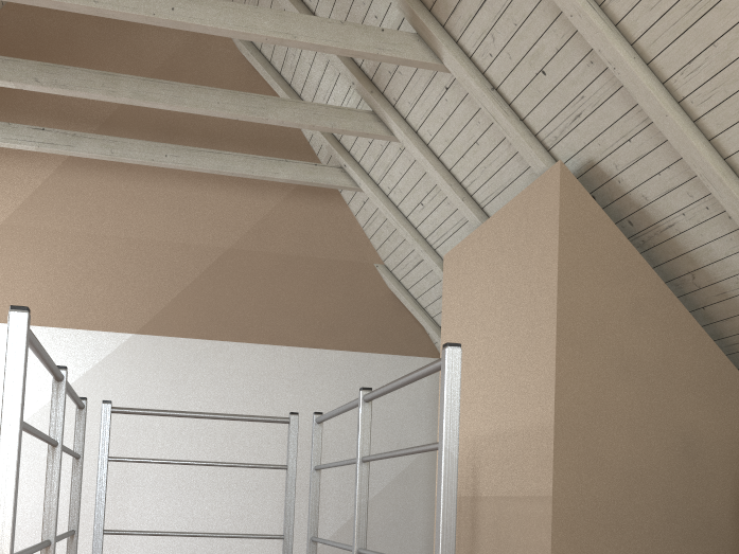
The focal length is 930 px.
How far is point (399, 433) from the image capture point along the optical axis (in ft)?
15.8

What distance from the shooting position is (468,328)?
351cm

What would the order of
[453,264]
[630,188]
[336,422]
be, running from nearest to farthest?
[630,188] < [453,264] < [336,422]

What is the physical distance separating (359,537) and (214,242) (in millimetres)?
2321

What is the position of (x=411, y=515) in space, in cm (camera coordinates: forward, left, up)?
(473, -22, -123)

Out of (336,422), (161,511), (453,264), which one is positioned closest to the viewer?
(453,264)

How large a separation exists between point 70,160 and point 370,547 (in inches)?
91.2

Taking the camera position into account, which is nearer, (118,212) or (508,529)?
(508,529)

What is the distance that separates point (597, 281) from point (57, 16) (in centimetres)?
253

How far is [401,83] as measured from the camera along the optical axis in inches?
134

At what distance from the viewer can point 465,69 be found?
2974 mm

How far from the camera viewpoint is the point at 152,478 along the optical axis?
4.48 metres

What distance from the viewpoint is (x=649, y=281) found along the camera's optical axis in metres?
2.82

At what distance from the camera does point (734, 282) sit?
8.79ft

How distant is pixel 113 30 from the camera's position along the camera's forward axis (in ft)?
13.4

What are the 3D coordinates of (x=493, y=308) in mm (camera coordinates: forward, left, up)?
(3257, -432, -111)

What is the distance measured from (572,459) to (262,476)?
2.31 m

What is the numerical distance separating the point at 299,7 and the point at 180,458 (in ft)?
7.19

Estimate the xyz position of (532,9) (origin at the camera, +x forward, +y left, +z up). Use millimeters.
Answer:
(2614, -436, 703)

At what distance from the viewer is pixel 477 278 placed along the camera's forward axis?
3.46 metres

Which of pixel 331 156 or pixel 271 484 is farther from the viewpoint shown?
pixel 271 484

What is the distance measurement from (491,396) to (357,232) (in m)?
1.62

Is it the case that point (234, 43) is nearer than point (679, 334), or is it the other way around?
point (679, 334)
